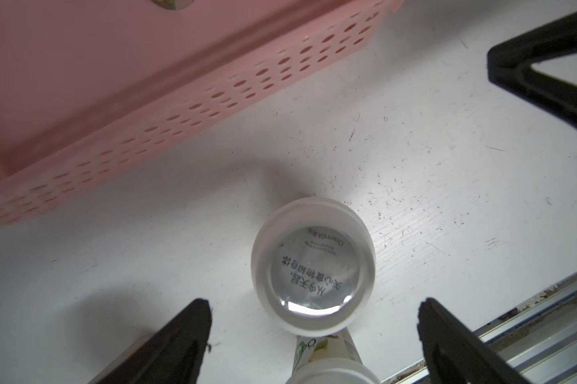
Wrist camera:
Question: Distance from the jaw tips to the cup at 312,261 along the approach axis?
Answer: 1.0 in

